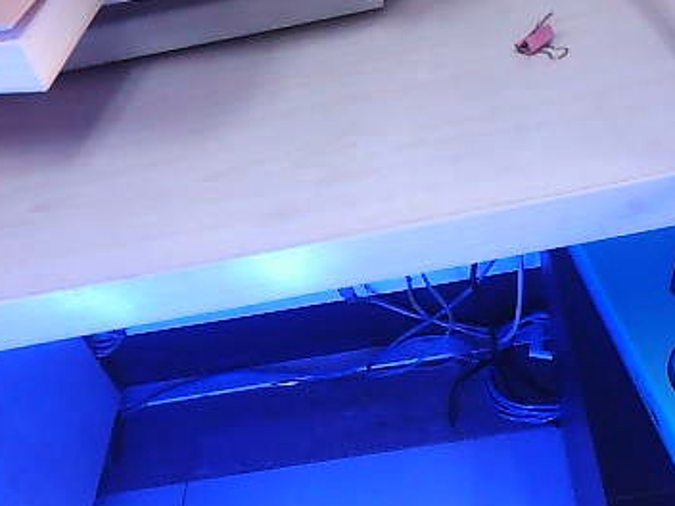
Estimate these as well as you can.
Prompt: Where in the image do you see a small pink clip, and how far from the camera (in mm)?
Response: x=539, y=35, 385 mm

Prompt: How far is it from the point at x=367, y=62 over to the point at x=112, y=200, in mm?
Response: 127

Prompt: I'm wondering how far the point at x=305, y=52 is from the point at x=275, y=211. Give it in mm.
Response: 108

